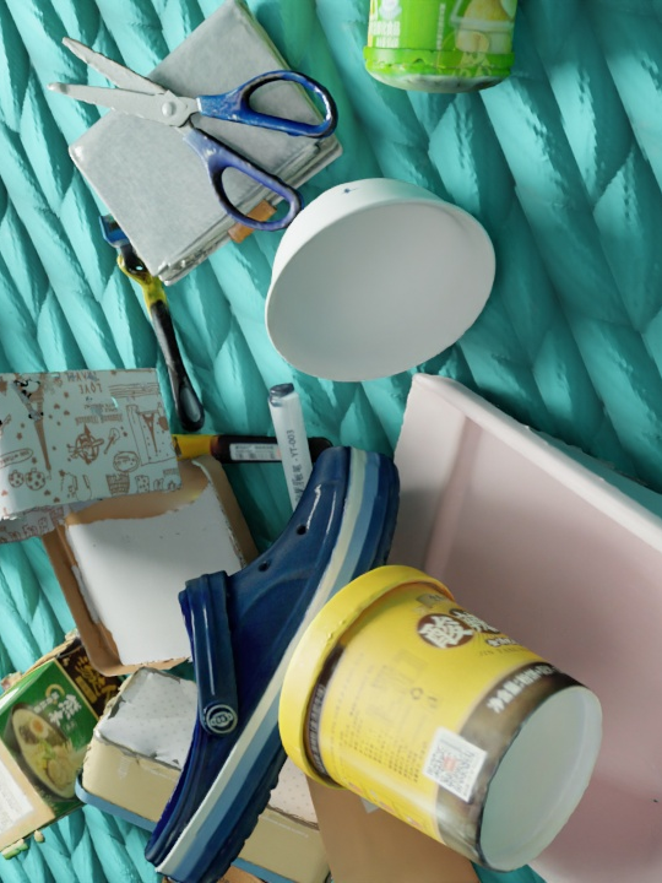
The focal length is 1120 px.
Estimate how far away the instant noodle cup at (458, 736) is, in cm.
54.0
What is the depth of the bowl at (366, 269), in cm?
57.6
